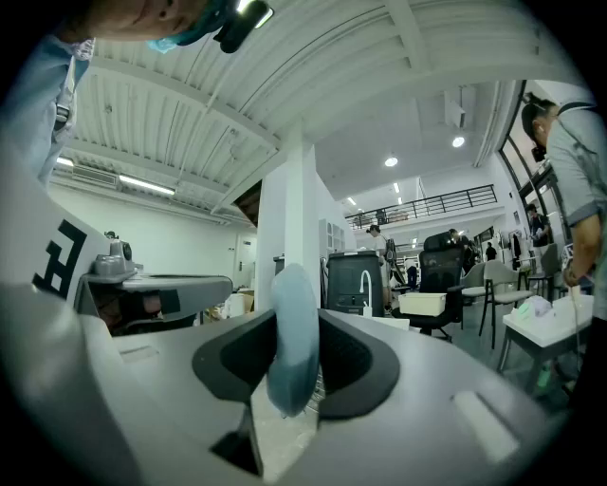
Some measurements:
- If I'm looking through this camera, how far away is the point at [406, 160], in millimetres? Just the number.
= 4317
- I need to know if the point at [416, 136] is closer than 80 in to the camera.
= no
